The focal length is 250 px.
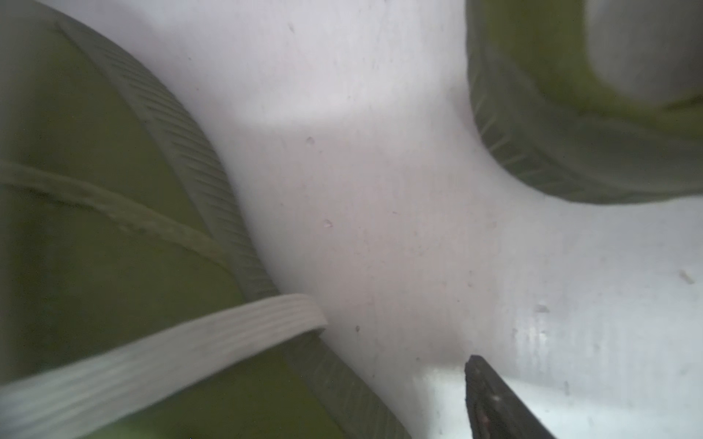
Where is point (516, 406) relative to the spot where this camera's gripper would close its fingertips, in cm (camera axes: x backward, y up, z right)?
(2.5, 0.3, 3.9)

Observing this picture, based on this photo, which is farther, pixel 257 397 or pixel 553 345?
pixel 553 345

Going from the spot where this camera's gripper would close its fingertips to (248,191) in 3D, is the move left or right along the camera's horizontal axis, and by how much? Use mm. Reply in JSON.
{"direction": "left", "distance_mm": 58}

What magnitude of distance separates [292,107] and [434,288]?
3.60 inches

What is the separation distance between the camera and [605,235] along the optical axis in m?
0.084

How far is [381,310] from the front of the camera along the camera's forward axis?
0.108 m

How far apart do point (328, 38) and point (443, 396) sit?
146 millimetres

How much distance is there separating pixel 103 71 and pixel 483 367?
0.577 feet

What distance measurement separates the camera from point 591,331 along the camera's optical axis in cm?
8.9

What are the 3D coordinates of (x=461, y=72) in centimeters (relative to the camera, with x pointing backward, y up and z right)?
(-8.7, 5.1, 3.5)

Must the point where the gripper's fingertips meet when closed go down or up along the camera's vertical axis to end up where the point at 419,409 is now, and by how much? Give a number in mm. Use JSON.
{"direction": "down", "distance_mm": 26}

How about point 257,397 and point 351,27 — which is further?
point 351,27

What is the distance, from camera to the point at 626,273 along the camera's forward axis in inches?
3.30

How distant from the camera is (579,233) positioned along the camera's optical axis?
3.37 inches

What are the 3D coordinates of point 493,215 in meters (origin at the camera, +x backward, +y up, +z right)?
(-0.091, 0.004, 0.049)

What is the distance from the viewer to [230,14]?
0.103 metres

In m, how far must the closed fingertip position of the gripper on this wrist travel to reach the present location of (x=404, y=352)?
0.019

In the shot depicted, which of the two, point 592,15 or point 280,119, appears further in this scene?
point 280,119

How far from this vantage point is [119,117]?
3.48 inches

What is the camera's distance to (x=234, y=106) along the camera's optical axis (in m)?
0.109

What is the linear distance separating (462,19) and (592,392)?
13.5 centimetres

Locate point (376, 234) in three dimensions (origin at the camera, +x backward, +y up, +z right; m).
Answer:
(-0.103, -0.003, 0.007)

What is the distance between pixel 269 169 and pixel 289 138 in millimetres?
16

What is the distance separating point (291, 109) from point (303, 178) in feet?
0.089

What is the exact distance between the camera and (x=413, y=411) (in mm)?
111
